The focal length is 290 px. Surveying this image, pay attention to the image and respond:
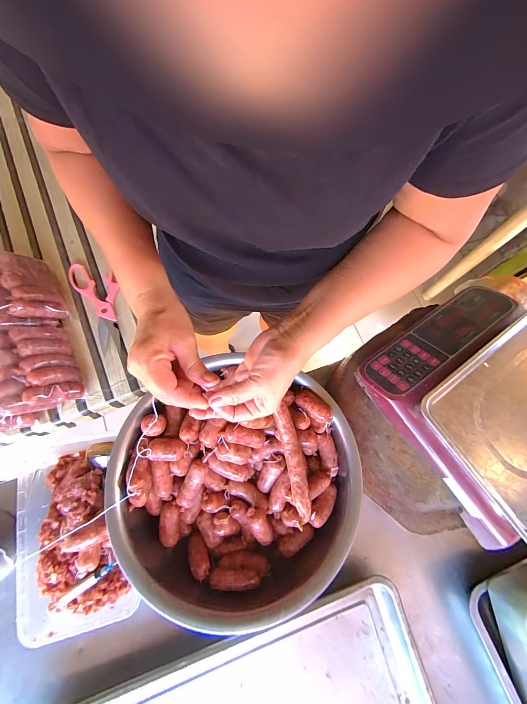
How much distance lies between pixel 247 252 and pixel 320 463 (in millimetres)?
366

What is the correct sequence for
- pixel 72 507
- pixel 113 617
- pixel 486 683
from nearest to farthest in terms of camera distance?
pixel 113 617
pixel 72 507
pixel 486 683

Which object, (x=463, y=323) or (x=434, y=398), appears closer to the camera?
(x=434, y=398)

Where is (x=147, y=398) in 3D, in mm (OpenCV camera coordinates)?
(-185, 74, 458)

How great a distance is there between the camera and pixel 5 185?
593 mm

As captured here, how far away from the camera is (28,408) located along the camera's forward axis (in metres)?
0.438

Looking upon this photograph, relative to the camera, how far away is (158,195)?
0.742ft

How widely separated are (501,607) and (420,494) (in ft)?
0.690

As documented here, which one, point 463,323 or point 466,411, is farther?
point 463,323

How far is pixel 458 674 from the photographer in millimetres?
489

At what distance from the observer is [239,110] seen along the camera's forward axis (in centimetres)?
17.2

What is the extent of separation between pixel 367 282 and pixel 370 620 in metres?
0.568

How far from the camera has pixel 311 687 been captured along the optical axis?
1.506 ft

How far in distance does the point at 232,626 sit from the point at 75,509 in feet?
0.937

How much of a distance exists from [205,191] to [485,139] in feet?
0.644

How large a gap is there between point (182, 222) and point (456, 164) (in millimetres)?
215

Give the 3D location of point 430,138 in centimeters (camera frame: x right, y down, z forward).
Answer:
(10.4, -13.3, 18.0)

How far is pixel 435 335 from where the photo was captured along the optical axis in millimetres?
510

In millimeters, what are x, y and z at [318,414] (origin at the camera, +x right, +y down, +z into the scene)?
(88, 99, 461)

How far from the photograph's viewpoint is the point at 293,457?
0.441 meters

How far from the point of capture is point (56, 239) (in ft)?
1.881

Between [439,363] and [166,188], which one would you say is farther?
[439,363]

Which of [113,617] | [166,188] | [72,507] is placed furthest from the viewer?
[72,507]
